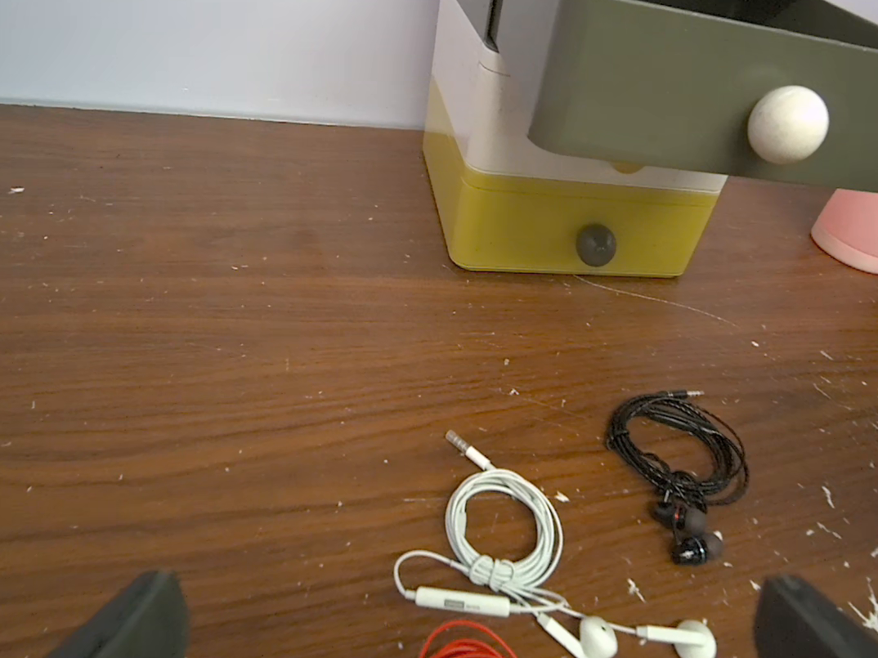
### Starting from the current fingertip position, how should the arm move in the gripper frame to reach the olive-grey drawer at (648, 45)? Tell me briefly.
Looks like 6.4 cm right, 6.6 cm up and 16.3 cm forward.

